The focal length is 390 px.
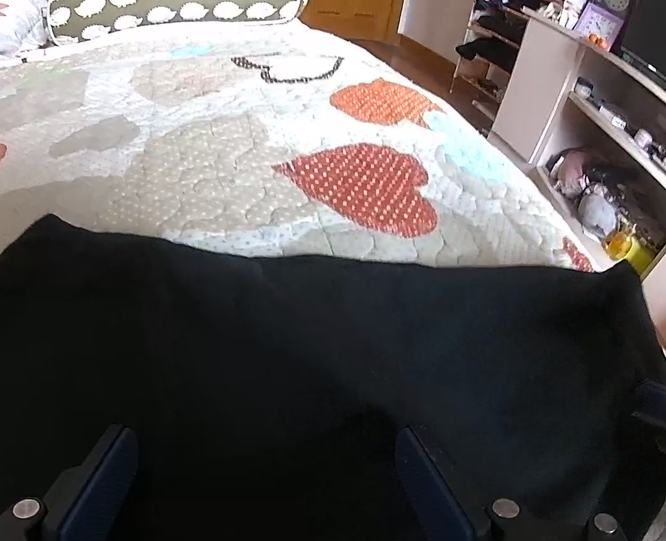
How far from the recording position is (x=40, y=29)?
446mm

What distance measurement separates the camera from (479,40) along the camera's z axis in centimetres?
169.8

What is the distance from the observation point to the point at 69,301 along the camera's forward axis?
12.0 centimetres

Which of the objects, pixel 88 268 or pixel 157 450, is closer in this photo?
pixel 157 450

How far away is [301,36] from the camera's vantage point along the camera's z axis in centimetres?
45.6

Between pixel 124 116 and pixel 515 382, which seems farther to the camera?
pixel 124 116

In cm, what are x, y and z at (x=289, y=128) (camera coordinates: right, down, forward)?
(-2.6, -9.7, 25.2)

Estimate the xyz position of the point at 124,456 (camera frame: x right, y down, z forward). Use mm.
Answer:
(-57, 51, 87)

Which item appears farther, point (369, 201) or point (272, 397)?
point (369, 201)

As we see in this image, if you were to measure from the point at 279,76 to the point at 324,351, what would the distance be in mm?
286

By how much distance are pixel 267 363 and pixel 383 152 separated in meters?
0.176

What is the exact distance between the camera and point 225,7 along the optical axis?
0.480 m

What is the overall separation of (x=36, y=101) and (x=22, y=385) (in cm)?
31.6

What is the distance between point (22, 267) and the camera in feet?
0.399

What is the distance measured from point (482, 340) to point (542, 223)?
0.480 feet

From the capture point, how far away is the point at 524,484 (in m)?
0.114

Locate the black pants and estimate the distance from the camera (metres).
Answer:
[222, 352], 0.125 metres

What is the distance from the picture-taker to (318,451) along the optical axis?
114 millimetres
